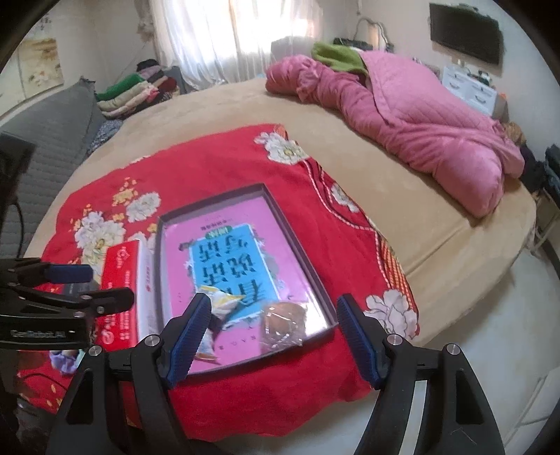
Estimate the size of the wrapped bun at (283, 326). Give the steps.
Actual size ≈ 5.0 cm
Edge pixels: (260, 326), (305, 326)
Apparent size = 305 − 260 = 45 px
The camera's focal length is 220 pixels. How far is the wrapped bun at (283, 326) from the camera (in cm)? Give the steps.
Depth = focal length × actual size / apparent size = 220 × 5.0 / 45 = 24.4 cm
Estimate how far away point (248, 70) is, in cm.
210.3
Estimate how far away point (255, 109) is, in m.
0.849
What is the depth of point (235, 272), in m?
0.329
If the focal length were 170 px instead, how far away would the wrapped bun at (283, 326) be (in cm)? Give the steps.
Depth = focal length × actual size / apparent size = 170 × 5.0 / 45 = 18.9 cm
